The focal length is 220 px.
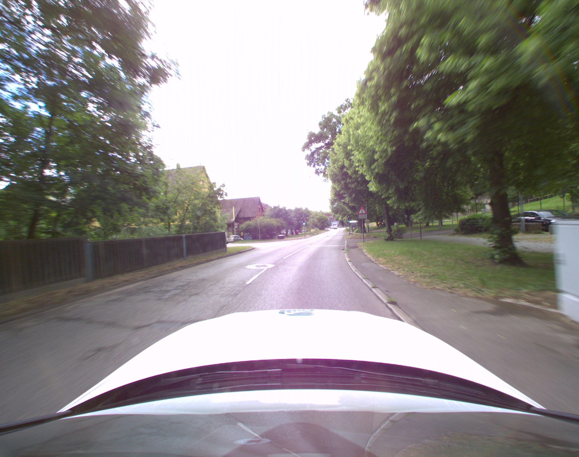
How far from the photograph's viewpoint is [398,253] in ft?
32.9

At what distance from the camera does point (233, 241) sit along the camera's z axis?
36339mm

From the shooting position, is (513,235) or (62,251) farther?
(513,235)

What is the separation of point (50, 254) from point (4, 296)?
0.99 metres

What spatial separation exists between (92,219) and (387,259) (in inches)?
478

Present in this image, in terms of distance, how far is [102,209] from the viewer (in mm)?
9149

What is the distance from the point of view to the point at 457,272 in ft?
18.5

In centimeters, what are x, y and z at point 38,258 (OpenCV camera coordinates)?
(-531, 64, 451)

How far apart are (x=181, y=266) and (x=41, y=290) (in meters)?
3.98

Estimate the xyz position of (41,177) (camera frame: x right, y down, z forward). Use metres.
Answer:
(-8.39, -1.64, 7.22)

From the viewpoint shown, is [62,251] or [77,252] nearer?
[62,251]

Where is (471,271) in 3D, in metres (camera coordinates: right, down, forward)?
(4.60, 1.12, 5.61)

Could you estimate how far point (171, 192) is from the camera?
547 inches

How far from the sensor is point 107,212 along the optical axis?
28.4 ft

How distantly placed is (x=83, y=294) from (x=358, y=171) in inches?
325

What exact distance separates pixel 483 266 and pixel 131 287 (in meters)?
9.67

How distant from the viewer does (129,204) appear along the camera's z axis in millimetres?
8410

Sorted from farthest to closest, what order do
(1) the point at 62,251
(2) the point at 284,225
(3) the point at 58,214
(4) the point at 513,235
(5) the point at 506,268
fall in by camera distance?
(2) the point at 284,225
(4) the point at 513,235
(3) the point at 58,214
(5) the point at 506,268
(1) the point at 62,251

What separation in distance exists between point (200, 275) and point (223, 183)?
10.7 meters

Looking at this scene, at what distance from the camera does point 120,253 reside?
251 inches

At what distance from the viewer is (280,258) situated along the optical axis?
37.6 feet

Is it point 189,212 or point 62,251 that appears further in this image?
point 189,212

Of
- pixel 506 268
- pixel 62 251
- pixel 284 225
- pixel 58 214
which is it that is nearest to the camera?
pixel 62 251
